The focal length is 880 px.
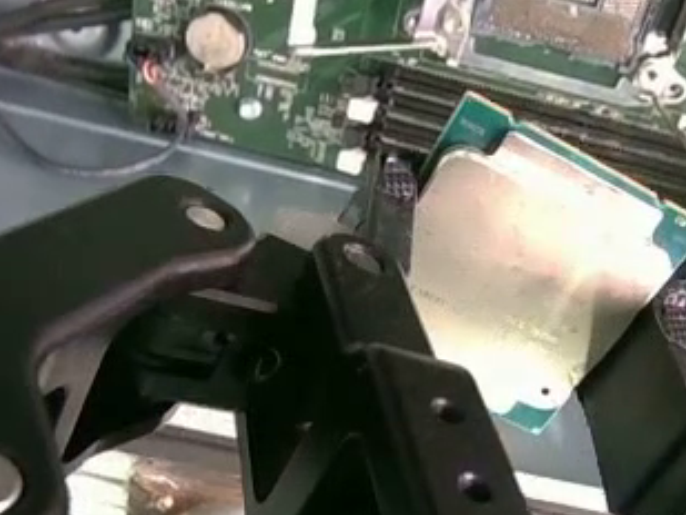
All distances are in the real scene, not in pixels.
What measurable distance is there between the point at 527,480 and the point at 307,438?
0.127 meters

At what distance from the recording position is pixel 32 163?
1.016ft

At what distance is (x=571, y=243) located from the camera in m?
0.147

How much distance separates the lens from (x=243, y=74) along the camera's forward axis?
1.067 feet

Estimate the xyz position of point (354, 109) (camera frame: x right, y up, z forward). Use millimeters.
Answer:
(4, 50, 306)

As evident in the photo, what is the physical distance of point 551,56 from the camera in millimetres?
304

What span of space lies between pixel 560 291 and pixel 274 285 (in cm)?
5.9

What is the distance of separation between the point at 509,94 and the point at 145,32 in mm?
130

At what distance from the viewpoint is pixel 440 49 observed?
1.000 ft

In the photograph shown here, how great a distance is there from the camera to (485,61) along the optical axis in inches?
12.12

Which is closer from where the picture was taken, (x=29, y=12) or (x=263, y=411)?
(x=263, y=411)

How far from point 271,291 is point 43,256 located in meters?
0.030

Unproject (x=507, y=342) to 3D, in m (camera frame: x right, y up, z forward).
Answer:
(0.030, -0.015, 0.156)

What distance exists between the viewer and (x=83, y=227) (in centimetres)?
9.9

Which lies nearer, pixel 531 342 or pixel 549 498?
pixel 531 342

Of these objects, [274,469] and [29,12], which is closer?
[274,469]

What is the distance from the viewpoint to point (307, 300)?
11.2 cm

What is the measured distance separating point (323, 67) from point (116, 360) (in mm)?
229

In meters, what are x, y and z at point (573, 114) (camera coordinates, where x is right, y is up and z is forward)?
(0.083, 0.051, 0.311)

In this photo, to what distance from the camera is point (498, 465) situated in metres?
0.083

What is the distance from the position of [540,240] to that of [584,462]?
109 millimetres

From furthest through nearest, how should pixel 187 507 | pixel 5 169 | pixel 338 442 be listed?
pixel 187 507, pixel 5 169, pixel 338 442

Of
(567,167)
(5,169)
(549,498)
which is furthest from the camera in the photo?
(5,169)
